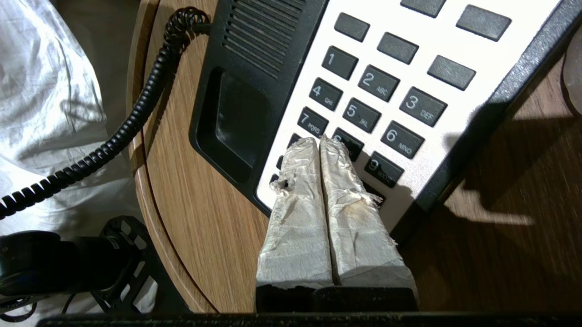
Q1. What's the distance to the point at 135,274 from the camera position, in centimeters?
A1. 48.9

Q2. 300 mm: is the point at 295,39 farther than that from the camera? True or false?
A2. False.

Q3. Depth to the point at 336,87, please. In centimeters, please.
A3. 13.2

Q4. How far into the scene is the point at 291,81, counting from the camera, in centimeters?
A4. 14.5

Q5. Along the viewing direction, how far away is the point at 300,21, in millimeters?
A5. 136

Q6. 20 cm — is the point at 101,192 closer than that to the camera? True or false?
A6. False.

